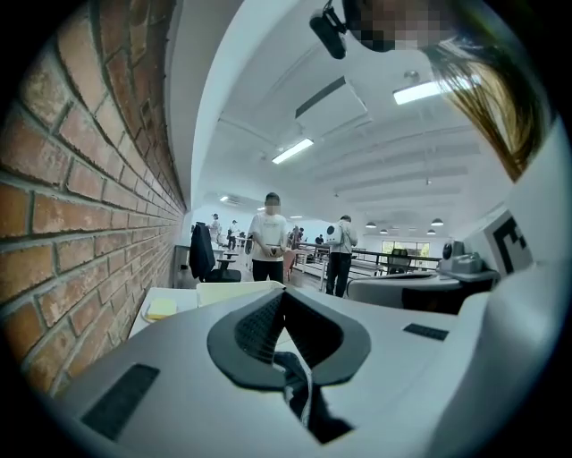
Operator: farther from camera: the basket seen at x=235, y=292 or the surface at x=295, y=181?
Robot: the surface at x=295, y=181
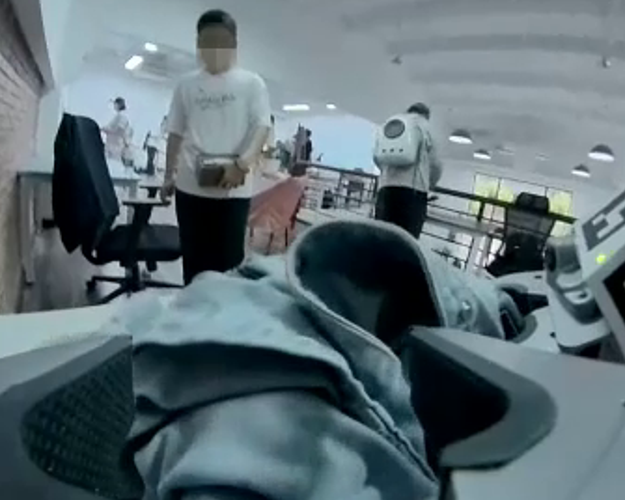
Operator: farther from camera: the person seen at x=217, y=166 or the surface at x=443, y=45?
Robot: the surface at x=443, y=45
